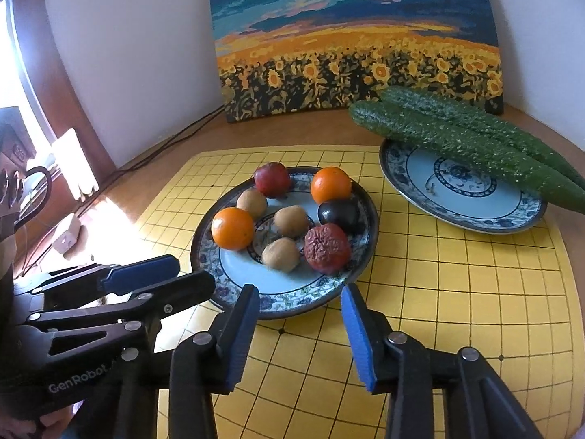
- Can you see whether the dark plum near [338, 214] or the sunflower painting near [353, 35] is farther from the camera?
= sunflower painting
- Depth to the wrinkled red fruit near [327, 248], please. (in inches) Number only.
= 5.8
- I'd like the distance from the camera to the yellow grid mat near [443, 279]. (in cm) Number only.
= 14.6
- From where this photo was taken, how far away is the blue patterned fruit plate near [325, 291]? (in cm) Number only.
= 15.0
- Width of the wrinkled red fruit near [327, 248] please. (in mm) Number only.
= 28
